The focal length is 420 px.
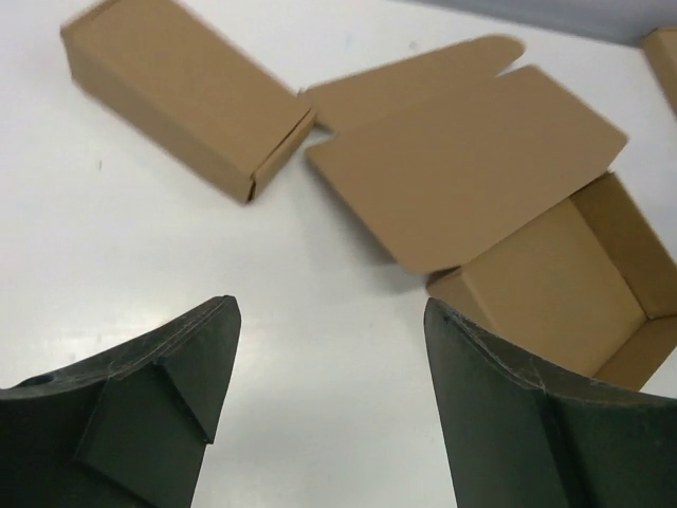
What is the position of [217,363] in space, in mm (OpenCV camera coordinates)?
(-38, 32, 125)

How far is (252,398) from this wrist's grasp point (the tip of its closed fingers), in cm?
21.3

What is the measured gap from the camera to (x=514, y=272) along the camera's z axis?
0.451 metres

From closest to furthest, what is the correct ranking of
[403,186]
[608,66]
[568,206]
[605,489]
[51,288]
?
1. [605,489]
2. [51,288]
3. [403,186]
4. [568,206]
5. [608,66]

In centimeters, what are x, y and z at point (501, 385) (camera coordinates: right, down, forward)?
(2.9, 2.3, 7.5)

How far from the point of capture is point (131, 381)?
0.076 metres

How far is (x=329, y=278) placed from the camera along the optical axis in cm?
37.8

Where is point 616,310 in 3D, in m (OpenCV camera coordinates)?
(0.324, 0.062, 0.485)

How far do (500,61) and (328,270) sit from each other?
382 millimetres

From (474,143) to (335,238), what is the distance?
0.183 metres

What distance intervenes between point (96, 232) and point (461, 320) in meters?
0.311

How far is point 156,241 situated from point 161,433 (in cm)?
27.8

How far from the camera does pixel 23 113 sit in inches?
13.04

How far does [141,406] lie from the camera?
0.079 meters

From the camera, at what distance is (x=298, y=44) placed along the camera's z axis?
0.443 metres

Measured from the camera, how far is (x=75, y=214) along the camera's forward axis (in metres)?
0.322

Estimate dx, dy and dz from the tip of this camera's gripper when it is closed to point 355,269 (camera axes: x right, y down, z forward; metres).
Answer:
(0.017, -0.006, 0.240)

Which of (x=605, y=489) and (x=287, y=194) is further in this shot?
(x=287, y=194)

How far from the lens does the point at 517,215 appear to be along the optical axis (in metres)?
0.401

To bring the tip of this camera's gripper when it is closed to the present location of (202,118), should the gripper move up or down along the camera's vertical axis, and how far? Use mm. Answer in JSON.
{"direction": "up", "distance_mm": 128}

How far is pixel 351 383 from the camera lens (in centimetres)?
35.7

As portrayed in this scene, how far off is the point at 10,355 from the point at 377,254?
11.70 inches

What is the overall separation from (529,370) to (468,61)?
1.733 feet

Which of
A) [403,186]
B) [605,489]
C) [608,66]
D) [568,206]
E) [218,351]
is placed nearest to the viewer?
[605,489]

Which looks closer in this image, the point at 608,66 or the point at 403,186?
the point at 403,186

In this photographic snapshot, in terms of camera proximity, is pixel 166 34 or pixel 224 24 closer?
pixel 166 34

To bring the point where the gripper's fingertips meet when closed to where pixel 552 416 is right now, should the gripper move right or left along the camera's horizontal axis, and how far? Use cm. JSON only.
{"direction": "right", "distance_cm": 3.3}
